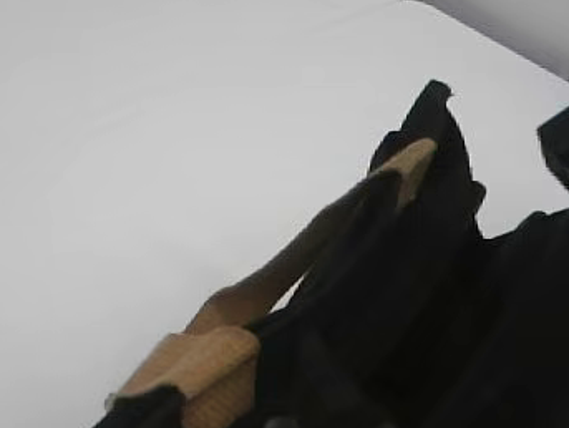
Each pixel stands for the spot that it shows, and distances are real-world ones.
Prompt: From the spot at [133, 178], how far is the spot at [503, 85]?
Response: 33.1 cm

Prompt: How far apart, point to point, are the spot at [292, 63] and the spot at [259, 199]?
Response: 17.4 cm

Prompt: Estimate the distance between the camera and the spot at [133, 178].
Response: 53.1 cm

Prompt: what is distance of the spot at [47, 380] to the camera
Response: 40.5 cm

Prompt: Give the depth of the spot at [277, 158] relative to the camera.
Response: 56.9 cm

